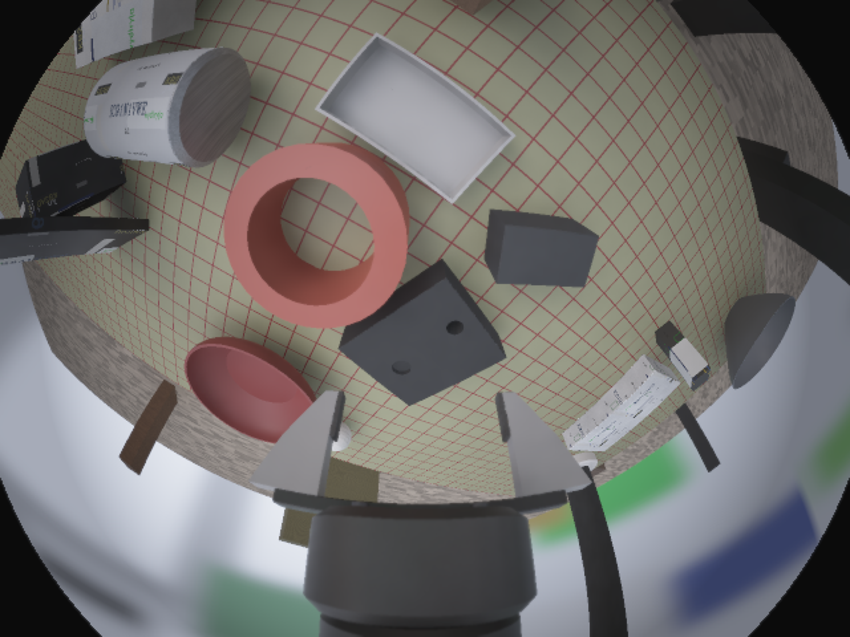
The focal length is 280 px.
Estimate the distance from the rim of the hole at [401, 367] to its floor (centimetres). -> 0.4
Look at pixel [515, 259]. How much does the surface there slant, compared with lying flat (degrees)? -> 0
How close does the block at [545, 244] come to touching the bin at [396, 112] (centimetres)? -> 2.5
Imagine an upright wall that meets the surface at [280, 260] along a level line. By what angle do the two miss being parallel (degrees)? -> 0
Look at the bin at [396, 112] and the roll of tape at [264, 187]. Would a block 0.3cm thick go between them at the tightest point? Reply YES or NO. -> YES
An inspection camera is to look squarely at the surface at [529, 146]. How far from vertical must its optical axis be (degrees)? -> 0
